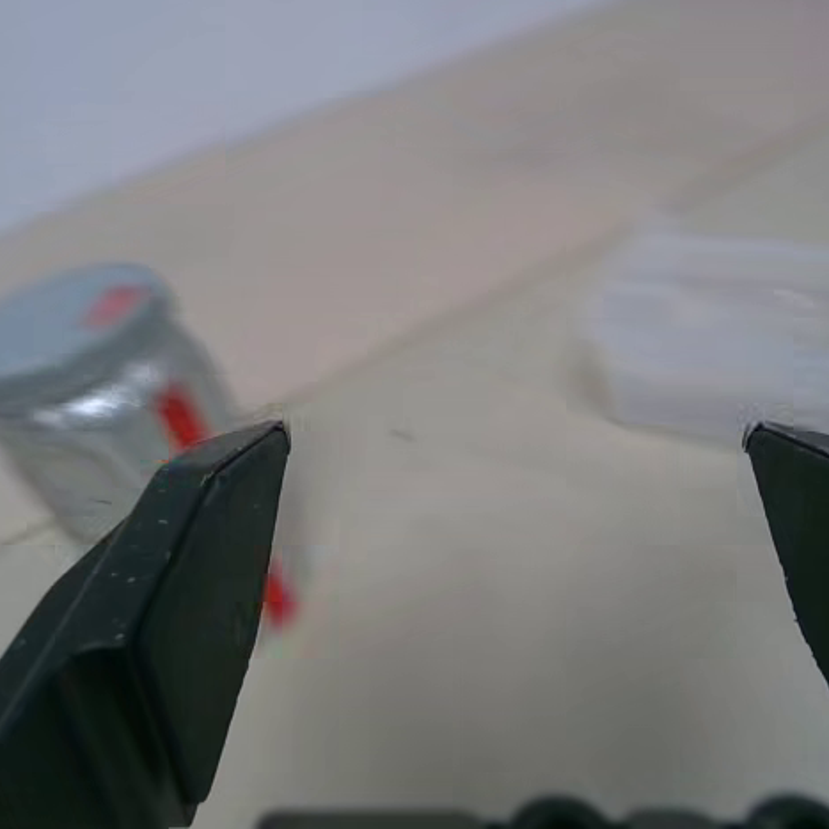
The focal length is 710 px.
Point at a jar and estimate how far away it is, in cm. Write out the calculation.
Location: (98, 403)
Edges: (2, 450), (177, 319)
Span in the image = √((177 - 2)² + (450 - 319)²) = 219 px
Physical span ≈ 5.0 cm
Depth = focal length · physical span / span in the image = 710 · 5.0 / 219 = 16.2 cm
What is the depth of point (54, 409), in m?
0.156
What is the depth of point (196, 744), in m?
0.069
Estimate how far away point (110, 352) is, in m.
0.159
